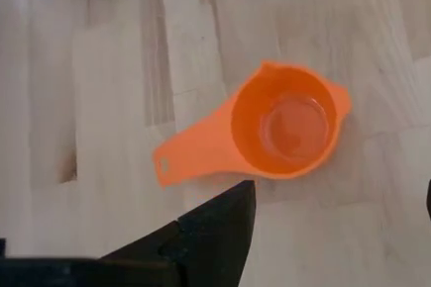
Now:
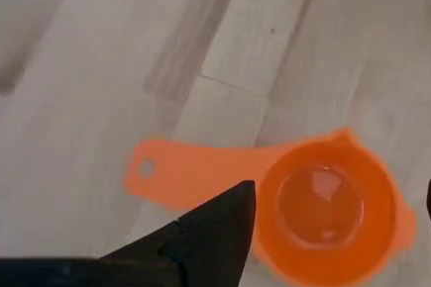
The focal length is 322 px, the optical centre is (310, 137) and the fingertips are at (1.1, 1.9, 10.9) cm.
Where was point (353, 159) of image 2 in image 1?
[285, 78]
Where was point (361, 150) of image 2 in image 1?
[282, 68]
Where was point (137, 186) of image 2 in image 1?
[166, 178]
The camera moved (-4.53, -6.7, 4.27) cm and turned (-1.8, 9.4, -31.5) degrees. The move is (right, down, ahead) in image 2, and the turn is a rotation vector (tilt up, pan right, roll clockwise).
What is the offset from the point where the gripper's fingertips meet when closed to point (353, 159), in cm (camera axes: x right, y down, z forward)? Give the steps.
Same point in image 1: (285, 78)
Lens distortion: small
With the camera's turn undone = (285, 78) rotated by (1.8, -9.4, 31.5) degrees = (272, 48)
Shift in y = 48 - 159 = -111 px
Pixels from centre = 48 - 137 = -89 px
Depth = (focal length * move down - pixels from centre * move ahead) / shift = (322 * (-6.7) - (-89) * 4.27) / (-111) = (-2157.4 - (-380.03)) / (-111) = -1777.37 / (-111) = 16.0 cm
Right of the camera = (x - centre x) * depth / focal length = (353 - 310) * 16.0 / 322 = 2.1 cm
Down from the camera = (y - centre y) * depth / focal length = (159 - 137) * 16.0 / 322 = 1.1 cm
Offset = (right, down, depth) - fingertips = (2.1, 1.1, 16.0) - (1.1, 1.9, 10.9) = (1.0, -0.8, 5.1) cm
Between the fingers? no
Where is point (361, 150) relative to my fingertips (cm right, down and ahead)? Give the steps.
Same point in image 1: (282, 68)
Lens distortion: small
With the camera's turn undone = (282, 68) rotated by (1.8, -9.4, 31.5) degrees = (274, 38)
Shift in y = 38 - 150 = -112 px
Pixels from centre = 38 - 137 = -99 px
Depth = (focal length * move down - pixels from centre * move ahead) / shift = (322 * (-6.7) - (-99) * 4.27) / (-112) = (-2157.4 - (-422.73)) / (-112) = -1734.67 / (-112) = 15.5 cm
Right of the camera = (x - centre x) * depth / focal length = (361 - 310) * 15.5 / 322 = 2.5 cm
Down from the camera = (y - centre y) * depth / focal length = (150 - 137) * 15.5 / 322 = 0.6 cm
Offset = (right, down, depth) - fingertips = (2.5, 0.6, 15.5) - (1.1, 1.9, 10.9) = (1.4, -1.3, 4.6) cm
Between the fingers? no
